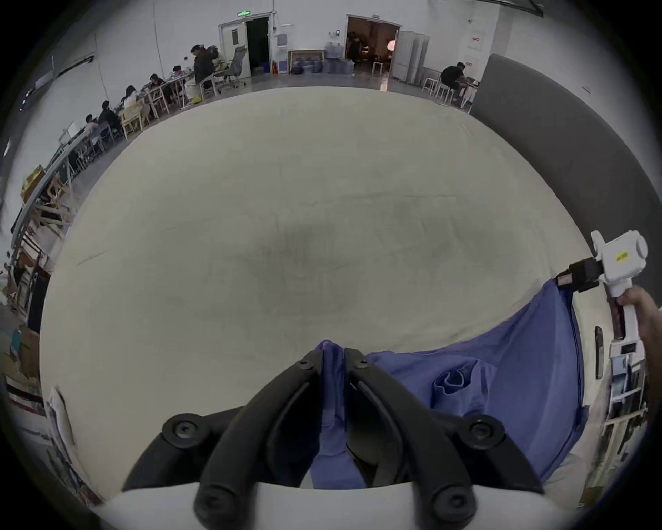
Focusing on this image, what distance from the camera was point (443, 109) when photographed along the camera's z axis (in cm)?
69.3

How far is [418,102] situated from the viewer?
2.236 ft

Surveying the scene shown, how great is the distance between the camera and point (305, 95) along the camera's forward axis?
1.978 feet

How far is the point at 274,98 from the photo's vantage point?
584 mm

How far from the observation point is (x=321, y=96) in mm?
601

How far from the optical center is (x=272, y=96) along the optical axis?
0.60m

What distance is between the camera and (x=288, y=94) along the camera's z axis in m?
0.61

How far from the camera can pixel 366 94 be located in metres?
0.66
